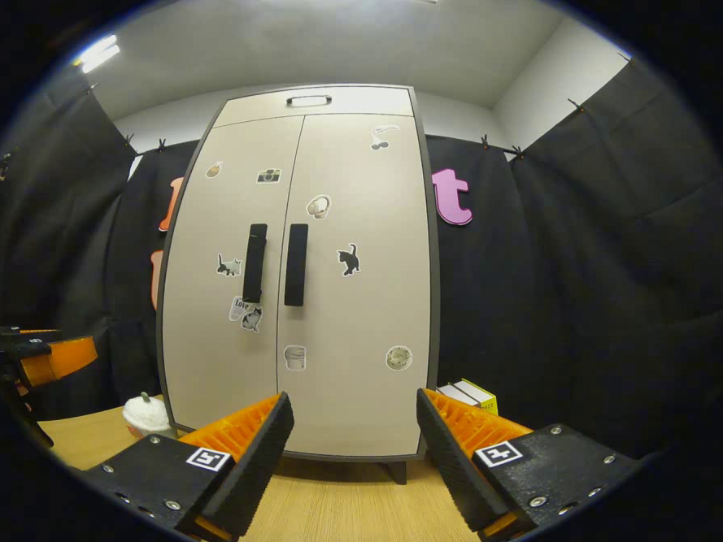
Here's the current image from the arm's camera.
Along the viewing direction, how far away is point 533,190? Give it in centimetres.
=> 88.6 centimetres
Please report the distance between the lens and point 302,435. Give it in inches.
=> 14.6 inches
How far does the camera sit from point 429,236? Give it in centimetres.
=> 42.4 centimetres
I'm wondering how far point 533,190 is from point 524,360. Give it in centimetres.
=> 78.2 centimetres
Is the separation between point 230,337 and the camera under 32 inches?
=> yes
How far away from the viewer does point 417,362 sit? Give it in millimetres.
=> 394 millimetres
